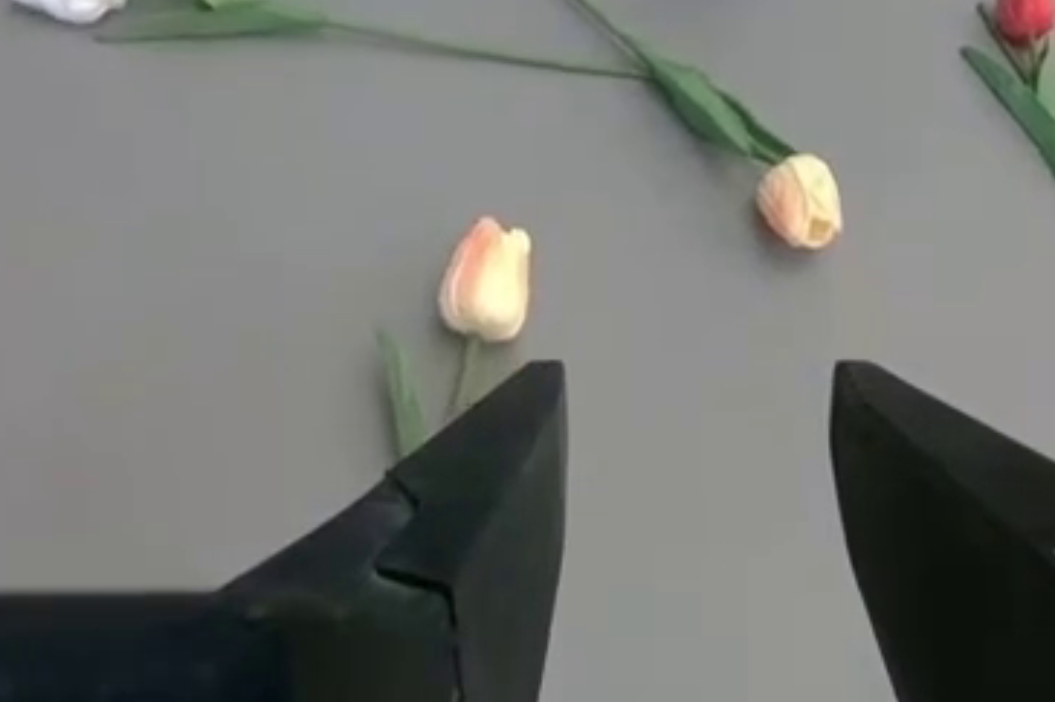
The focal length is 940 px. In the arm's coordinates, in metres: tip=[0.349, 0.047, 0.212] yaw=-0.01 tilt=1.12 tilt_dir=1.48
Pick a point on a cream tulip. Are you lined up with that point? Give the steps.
Cream tulip: at (491, 279)
Where the gripper would land if lowered straight down: below the image
Error right in the image ≈ -0.027 m
Error up in the image ≈ 0.166 m
Image right, in the arm's axes = (cos(yaw), sin(yaw)) = (cos(-0.01), sin(-0.01)) = (1.000, -0.010)
Image up, in the arm's axes = (-sin(yaw), cos(yaw)) = (0.010, 1.000)
Move = error right · image right + error up · image up = -0.027 · (1.000, -0.010) + 0.166 · (0.010, 1.000) = (-0.025, 0.166) m
Goal = tip + move = (0.349, 0.047) + (-0.025, 0.166) = (0.324, 0.213) m
Length of the move = √((-0.025)² + 0.166²) = 0.168 m
Lined up (within 0.02 m)? 0.168 ≥ 0.02, so no
